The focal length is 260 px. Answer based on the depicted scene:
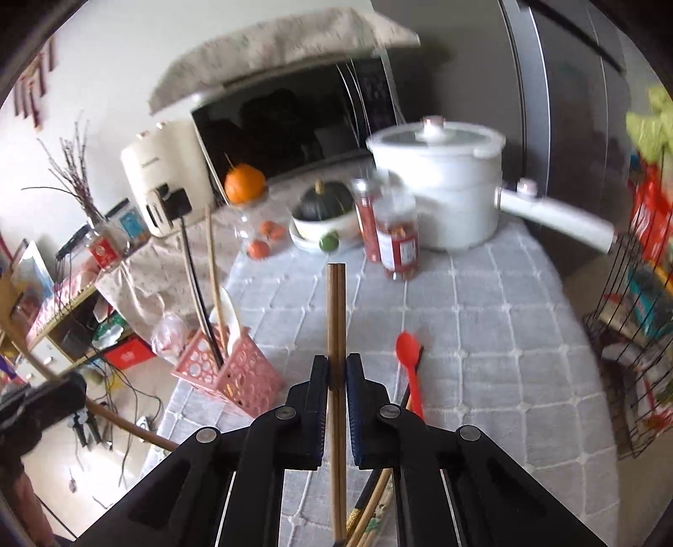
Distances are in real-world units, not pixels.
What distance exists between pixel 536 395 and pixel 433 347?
0.14 meters

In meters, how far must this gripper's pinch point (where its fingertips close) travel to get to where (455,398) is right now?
0.18

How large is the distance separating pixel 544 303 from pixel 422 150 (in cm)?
26.7

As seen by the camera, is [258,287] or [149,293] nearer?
[258,287]

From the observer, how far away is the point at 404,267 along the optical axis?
36.1 cm

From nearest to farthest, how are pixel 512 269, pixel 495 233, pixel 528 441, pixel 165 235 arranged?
pixel 528 441 < pixel 512 269 < pixel 495 233 < pixel 165 235

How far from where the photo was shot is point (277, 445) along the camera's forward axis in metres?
0.07

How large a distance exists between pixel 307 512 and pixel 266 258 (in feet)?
1.48

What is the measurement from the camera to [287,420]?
75 mm

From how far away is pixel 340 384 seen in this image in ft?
0.37

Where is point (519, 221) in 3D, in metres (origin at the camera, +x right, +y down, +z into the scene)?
(0.358, -0.147, 0.407)

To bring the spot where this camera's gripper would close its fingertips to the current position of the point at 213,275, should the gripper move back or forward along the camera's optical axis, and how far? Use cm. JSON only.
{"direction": "forward", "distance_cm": 10.1}

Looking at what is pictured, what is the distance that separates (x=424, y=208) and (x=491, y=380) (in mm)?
250

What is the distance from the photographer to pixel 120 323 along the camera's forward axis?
636 millimetres

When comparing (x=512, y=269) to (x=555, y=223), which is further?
(x=512, y=269)

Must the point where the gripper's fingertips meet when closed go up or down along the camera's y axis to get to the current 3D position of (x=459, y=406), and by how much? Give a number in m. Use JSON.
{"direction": "down", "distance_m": 0.077}

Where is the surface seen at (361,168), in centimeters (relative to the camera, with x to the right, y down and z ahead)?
(5.9, -32.9, 60.7)

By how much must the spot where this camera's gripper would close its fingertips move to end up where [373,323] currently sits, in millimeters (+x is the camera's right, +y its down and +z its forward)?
(45, 0, 209)

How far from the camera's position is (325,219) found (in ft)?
1.44

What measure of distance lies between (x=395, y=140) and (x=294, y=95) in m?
0.26

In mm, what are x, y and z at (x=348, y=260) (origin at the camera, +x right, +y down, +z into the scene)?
(17, -62, 446)

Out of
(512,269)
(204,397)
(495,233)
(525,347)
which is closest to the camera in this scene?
(525,347)

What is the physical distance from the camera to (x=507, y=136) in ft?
1.30

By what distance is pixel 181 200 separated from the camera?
0.54 metres

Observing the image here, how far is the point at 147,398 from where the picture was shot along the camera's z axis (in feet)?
2.31

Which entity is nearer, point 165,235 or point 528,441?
point 528,441

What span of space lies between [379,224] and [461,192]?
0.13 m
